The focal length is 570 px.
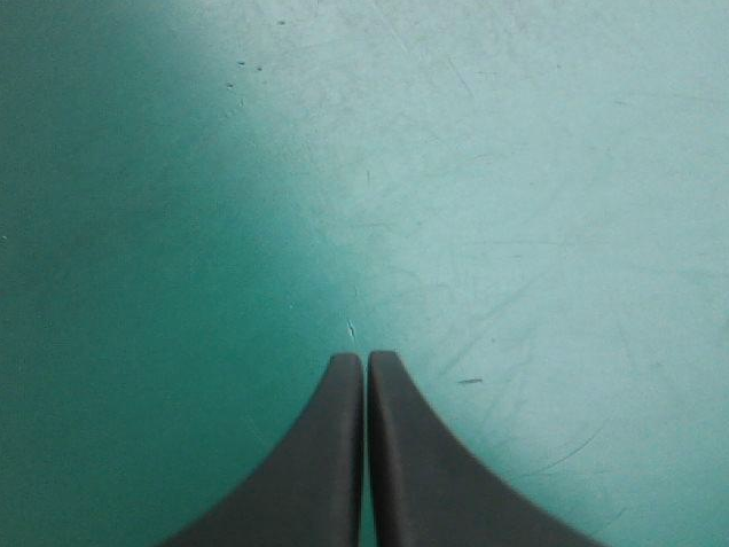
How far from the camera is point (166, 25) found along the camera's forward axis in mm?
295

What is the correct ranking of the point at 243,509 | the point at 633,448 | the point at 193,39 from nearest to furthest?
1. the point at 243,509
2. the point at 633,448
3. the point at 193,39

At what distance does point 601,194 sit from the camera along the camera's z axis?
0.23 m

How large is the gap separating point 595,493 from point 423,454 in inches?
6.10

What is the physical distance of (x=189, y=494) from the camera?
226 millimetres

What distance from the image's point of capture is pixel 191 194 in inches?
10.40

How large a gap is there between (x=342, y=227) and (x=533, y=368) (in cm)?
9.8

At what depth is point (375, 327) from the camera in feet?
0.77

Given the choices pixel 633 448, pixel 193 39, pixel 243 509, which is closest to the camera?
pixel 243 509

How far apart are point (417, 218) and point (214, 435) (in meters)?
0.12

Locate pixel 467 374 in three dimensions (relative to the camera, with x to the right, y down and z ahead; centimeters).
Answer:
(4.0, 3.9, 22.4)

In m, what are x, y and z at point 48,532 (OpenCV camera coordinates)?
(-0.124, 0.102, 0.230)

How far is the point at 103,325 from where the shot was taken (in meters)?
0.25

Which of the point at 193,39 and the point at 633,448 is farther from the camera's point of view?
the point at 193,39

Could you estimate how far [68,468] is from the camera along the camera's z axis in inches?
9.29

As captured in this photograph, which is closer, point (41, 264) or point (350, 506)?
point (350, 506)

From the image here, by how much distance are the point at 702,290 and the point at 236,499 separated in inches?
8.21

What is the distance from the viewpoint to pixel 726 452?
0.668 feet

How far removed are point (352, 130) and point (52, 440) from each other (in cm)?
18.5

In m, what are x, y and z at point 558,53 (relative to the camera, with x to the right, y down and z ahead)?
(0.088, -0.101, 0.256)

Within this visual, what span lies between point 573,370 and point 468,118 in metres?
0.12

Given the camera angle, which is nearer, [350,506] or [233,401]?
[350,506]

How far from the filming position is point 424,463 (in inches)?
3.05
